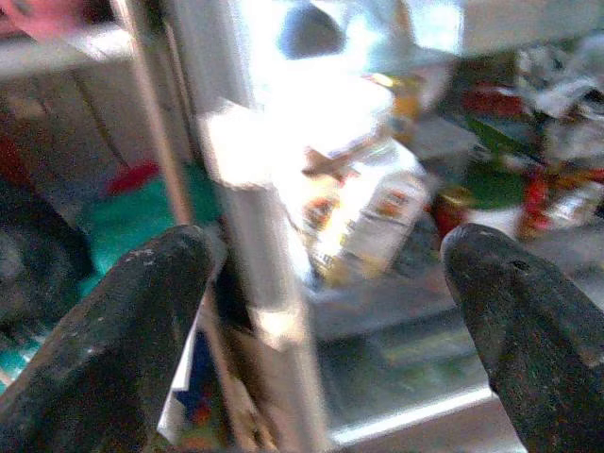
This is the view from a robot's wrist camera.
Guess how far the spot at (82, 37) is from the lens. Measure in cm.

I'd say 33.4 cm.

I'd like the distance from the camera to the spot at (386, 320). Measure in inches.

22.0 in.

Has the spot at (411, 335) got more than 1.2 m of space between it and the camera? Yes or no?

no

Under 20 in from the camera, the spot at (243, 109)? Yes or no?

yes

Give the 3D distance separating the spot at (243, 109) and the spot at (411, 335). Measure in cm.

~43.2 cm

